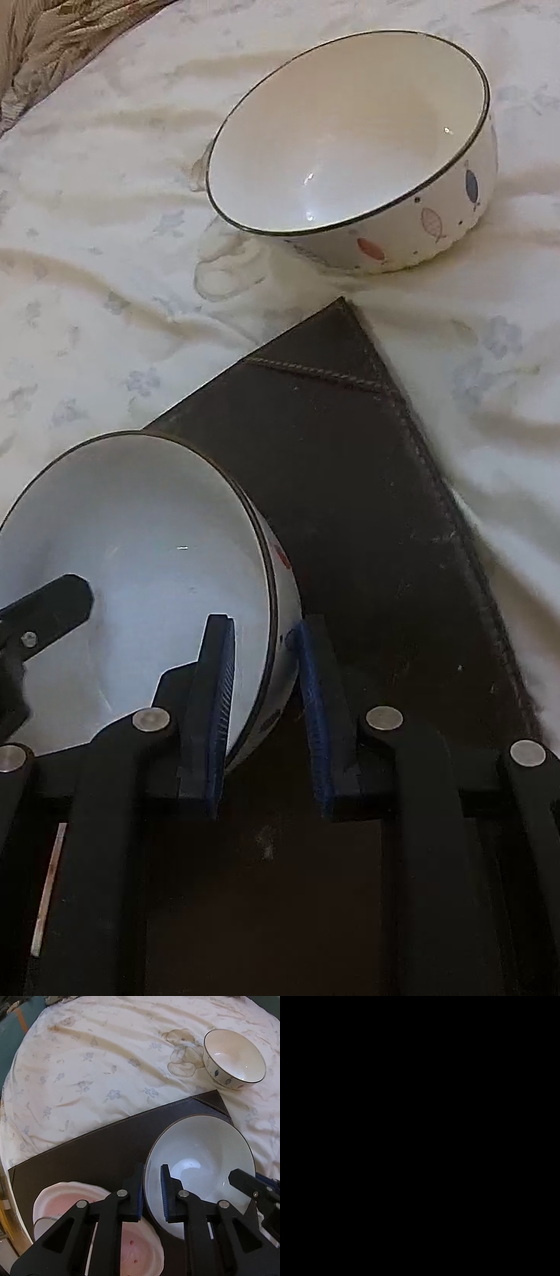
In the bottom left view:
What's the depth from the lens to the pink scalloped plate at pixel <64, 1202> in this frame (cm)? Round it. 14
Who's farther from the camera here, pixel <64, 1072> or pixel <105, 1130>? pixel <64, 1072>
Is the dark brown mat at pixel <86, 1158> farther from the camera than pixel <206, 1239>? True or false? true
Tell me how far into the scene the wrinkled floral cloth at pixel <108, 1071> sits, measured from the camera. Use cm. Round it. 21
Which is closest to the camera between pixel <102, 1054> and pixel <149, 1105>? pixel <149, 1105>
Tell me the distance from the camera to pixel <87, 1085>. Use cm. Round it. 21
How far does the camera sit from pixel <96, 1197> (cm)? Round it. 13
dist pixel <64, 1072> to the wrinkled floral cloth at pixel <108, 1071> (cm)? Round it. 11
